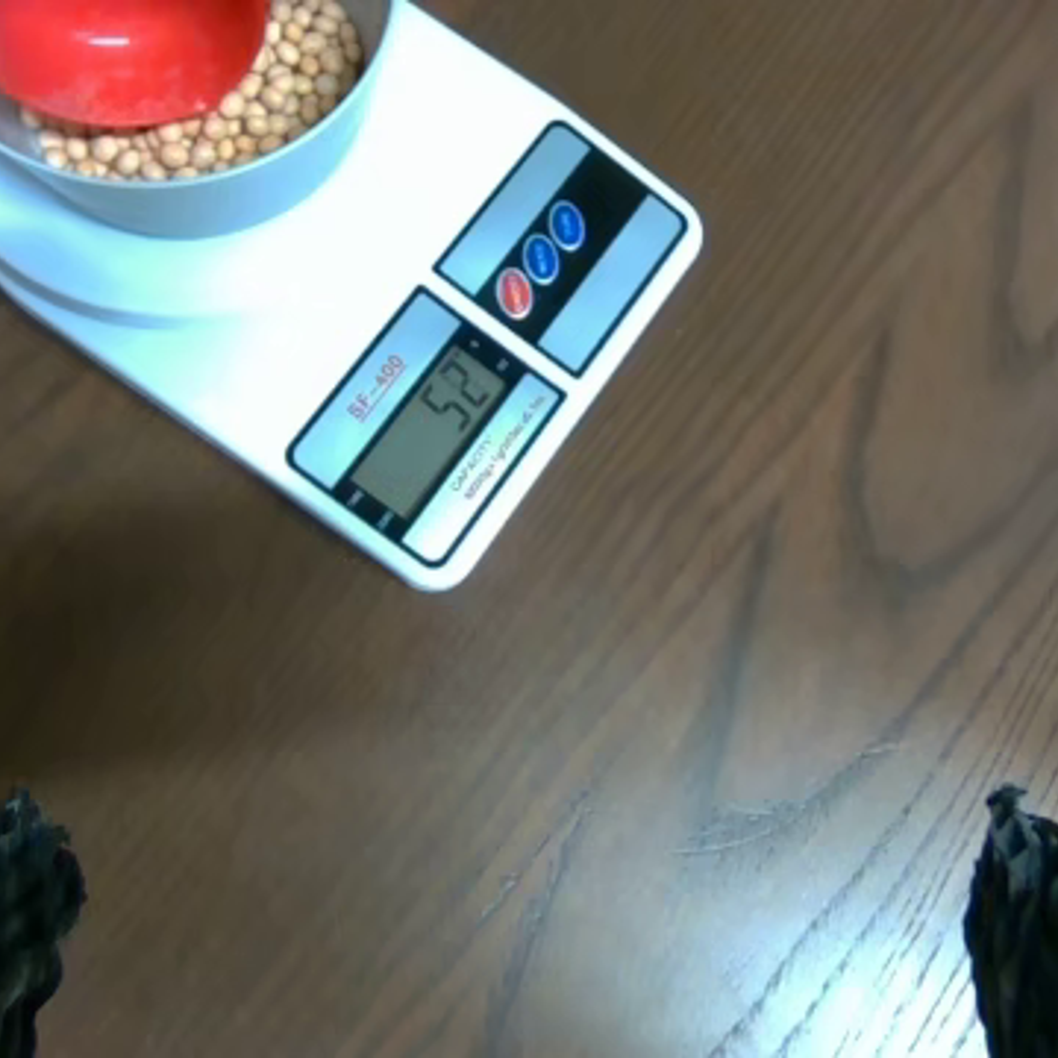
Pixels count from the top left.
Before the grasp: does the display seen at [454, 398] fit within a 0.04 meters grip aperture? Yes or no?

Yes

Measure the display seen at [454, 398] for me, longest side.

About 0.050 meters

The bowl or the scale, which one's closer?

The bowl

